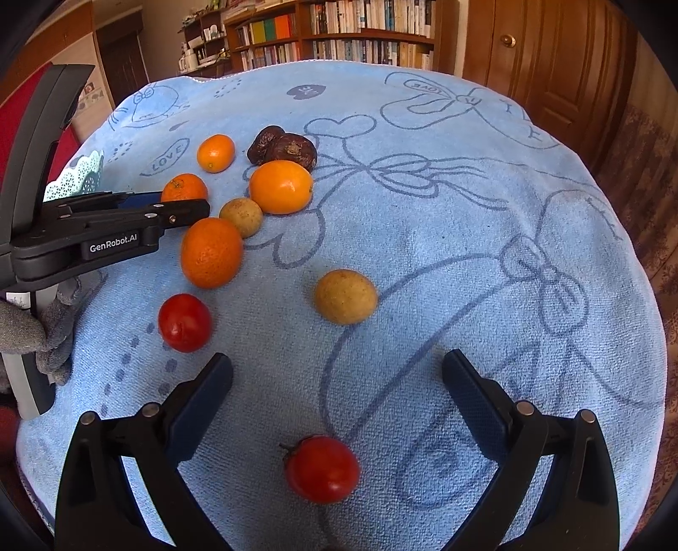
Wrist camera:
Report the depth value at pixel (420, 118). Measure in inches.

9.9 in.

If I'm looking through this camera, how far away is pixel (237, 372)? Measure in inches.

I'd say 4.5 in.

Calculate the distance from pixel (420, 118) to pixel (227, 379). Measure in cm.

About 31.1 cm apart.

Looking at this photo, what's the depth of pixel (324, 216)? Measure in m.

0.166 m or so.

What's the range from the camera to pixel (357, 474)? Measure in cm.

7.6 cm or so.

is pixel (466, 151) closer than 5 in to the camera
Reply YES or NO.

NO

